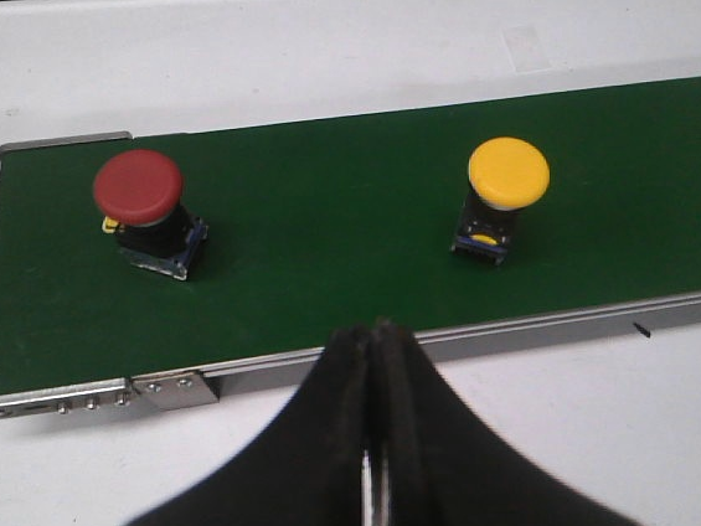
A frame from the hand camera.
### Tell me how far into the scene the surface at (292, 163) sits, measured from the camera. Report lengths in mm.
367

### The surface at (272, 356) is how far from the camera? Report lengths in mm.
321

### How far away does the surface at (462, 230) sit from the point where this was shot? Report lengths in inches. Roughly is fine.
12

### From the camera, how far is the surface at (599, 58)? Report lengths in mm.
494

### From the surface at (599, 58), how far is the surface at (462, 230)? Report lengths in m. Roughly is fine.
0.28

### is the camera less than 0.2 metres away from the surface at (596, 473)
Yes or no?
no

